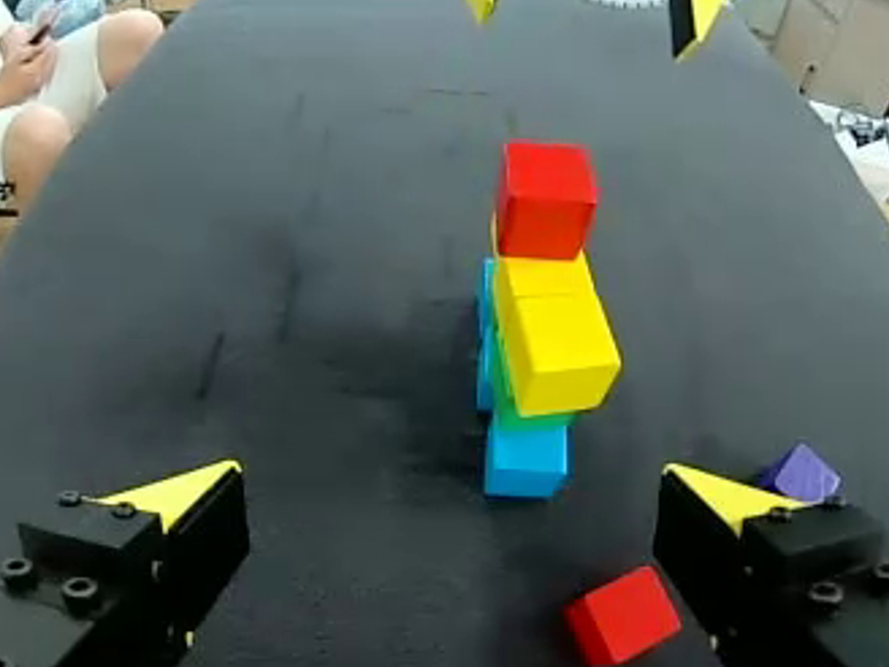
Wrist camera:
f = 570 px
Is the purple cube @ (798, 475) sitting left or right of the blue cube @ (521, 456) in the photo?
a) right b) left
a
Taking the red cube @ (546, 199) as the fixed target, in which direction, right or left, must the purple cube @ (798, 475) travel within the frame?
a) right b) left
b
Is the gripper opening of 0.01 m wide enough to fit around the red cube @ (546, 199)?
a) No b) Yes
a
To reach the blue cube @ (521, 456), which vertical direction in the picture must the red cube @ (546, 199) travel?
a) down b) up
a
On the screen, to get to the purple cube @ (798, 475), which vertical direction does the red cube @ (546, 199) need to take?
a) down b) up
a
